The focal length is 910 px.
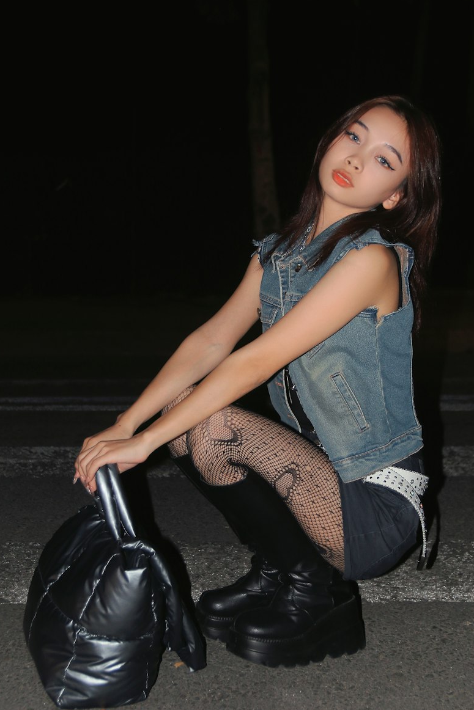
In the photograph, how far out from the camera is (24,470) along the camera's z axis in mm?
4753

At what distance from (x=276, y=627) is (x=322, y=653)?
17cm

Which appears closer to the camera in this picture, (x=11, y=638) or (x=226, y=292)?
(x=11, y=638)

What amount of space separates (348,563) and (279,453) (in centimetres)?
37

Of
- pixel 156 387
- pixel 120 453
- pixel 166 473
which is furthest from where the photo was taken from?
pixel 166 473

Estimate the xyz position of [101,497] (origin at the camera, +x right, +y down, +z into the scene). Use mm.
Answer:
(-348, 366, 2332)

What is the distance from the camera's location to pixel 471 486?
4562mm

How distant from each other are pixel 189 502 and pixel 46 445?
1326 mm

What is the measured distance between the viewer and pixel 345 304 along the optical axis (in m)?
2.44

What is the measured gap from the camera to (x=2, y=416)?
238 inches

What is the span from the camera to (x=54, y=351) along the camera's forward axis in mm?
9033

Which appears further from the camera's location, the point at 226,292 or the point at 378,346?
the point at 226,292

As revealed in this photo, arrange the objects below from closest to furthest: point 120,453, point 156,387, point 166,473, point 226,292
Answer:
point 120,453
point 156,387
point 166,473
point 226,292

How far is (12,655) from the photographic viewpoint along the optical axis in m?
2.77

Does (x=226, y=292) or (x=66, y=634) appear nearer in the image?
(x=66, y=634)

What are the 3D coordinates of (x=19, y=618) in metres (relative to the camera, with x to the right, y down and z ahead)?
(-0.72, 0.88, 3.02)

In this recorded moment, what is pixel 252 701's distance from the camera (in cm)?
253

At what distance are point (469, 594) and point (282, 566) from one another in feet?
3.01

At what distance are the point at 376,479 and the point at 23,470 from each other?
2.66 m

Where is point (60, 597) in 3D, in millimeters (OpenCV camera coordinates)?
(-461, 636, 2381)

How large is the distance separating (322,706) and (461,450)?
2.92m

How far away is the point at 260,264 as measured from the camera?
2894 millimetres

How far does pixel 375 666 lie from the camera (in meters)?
2.75
